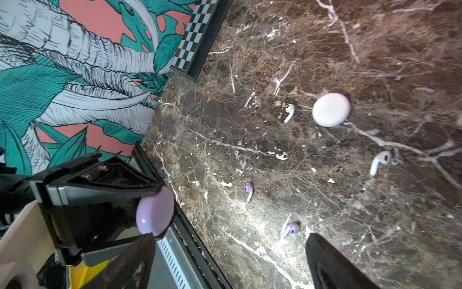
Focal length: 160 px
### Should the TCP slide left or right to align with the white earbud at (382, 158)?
That's right.

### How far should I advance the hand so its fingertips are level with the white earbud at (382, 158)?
About 11.7 cm.

